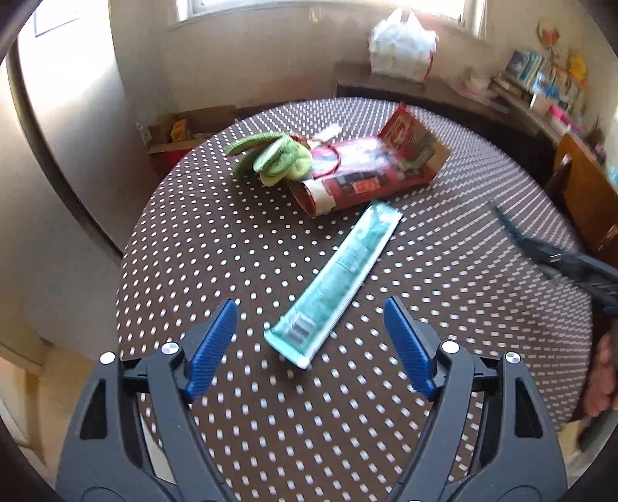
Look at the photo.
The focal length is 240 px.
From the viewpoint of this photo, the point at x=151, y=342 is one hundred thirty-one millimetres away.
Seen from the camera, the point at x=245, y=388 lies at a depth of one hundred twenty-one millimetres.
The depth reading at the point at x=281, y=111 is three hundred thirty-eight millimetres.
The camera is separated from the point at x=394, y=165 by two hundred thirty-three millimetres.
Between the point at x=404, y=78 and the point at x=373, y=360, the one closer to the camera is the point at x=373, y=360.
